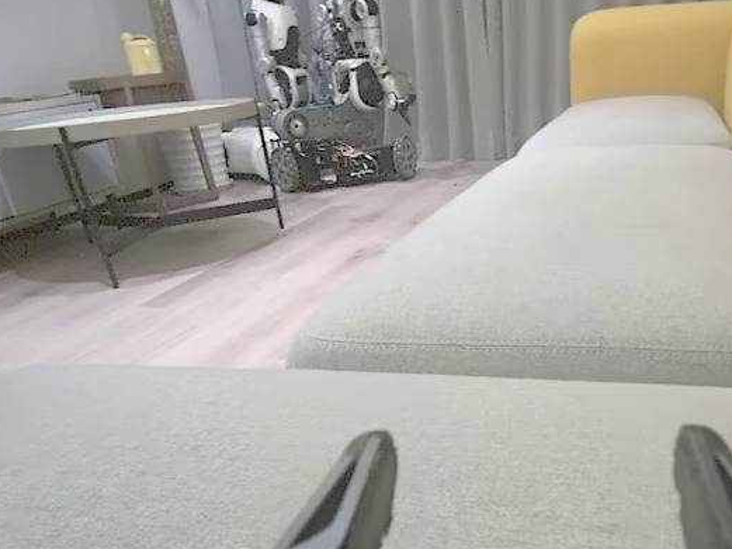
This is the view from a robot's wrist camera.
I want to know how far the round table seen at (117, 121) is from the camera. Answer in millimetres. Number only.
2235
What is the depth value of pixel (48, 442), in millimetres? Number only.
484
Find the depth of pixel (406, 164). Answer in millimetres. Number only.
3590
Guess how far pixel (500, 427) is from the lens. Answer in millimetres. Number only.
401
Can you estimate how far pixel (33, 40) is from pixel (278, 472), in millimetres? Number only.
3240
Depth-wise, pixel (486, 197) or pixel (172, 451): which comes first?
pixel (172, 451)
